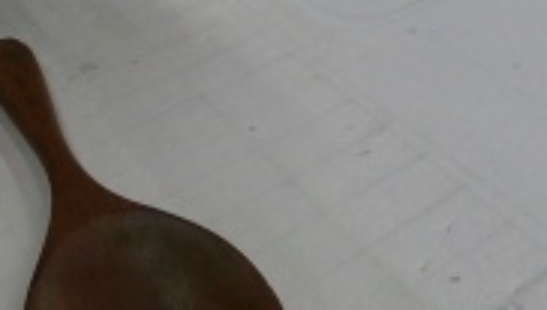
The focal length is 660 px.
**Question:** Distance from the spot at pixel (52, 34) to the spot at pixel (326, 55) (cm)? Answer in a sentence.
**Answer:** The estimated distance from the spot at pixel (52, 34) to the spot at pixel (326, 55) is 13.1 centimeters.

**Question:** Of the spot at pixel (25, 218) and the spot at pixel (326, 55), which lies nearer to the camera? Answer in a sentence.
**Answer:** Between the spot at pixel (326, 55) and the spot at pixel (25, 218), the nearer to the camera turns out to be the spot at pixel (25, 218).

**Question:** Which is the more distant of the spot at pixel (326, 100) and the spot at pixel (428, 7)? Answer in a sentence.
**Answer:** In terms of distance to the camera, between the spot at pixel (326, 100) and the spot at pixel (428, 7) the larger belongs to the spot at pixel (428, 7).

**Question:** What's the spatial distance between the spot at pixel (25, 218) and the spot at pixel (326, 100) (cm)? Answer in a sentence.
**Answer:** Between the spot at pixel (25, 218) and the spot at pixel (326, 100), the distance is 12.8 centimeters.

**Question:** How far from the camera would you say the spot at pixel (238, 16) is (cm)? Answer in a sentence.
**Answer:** The camera is separated from the spot at pixel (238, 16) by 31.7 centimeters.

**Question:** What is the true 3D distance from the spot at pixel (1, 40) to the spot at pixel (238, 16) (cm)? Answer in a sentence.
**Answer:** Between the spot at pixel (1, 40) and the spot at pixel (238, 16), the distance is 11.3 centimeters.

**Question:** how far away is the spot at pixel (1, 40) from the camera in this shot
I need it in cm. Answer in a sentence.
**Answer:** The distance from the camera to the spot at pixel (1, 40) comes out to 28.1 centimeters.

